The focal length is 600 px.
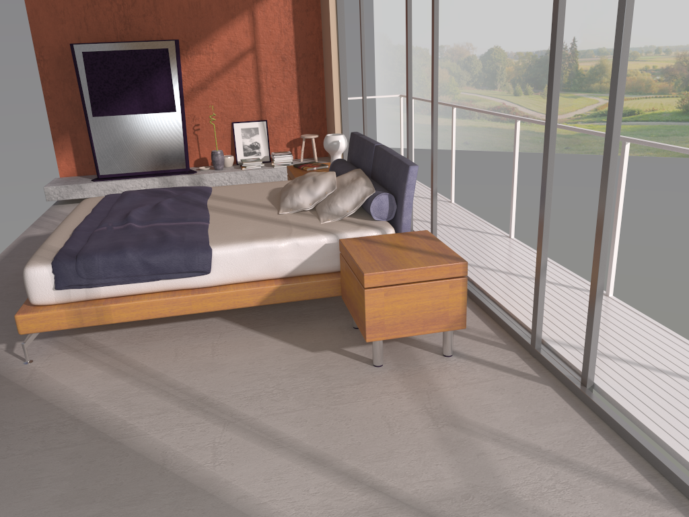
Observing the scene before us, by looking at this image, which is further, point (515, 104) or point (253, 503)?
point (515, 104)

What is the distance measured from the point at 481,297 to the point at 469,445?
1.52 metres

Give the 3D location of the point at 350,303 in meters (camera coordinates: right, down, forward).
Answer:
(0.03, 0.26, 3.46)

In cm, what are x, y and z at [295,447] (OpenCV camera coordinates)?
(-21, 83, 262)

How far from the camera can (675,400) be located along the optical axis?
8.84ft

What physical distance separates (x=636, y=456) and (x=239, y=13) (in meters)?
6.81

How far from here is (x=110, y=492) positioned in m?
2.39

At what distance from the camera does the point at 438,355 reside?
3.35 meters

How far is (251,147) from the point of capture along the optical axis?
312 inches

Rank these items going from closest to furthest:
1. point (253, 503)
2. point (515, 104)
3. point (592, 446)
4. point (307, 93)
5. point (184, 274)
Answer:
point (253, 503), point (592, 446), point (184, 274), point (307, 93), point (515, 104)

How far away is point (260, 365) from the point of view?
3325mm

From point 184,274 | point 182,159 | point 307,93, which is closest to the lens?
point 184,274

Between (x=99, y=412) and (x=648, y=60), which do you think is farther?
(x=648, y=60)

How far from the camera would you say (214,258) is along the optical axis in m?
3.57

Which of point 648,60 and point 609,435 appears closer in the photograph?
point 609,435

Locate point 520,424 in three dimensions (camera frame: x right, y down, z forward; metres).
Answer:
(0.80, 0.75, 2.70)

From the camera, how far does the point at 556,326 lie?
11.3 feet

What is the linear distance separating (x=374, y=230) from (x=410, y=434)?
1.45 meters

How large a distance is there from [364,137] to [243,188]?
112 cm

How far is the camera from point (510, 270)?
14.3ft

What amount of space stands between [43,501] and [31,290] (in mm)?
1433

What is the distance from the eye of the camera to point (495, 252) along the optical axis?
474 centimetres

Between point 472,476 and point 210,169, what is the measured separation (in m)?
6.11
